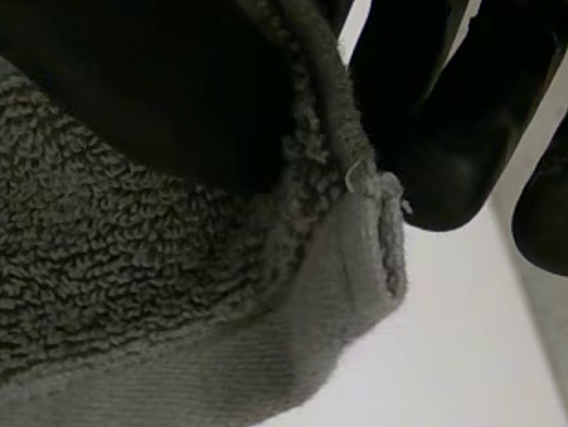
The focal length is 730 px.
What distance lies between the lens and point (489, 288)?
1.707 ft

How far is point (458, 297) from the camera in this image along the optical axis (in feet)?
1.603

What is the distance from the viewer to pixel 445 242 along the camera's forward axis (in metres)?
0.494

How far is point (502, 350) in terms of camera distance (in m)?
0.507
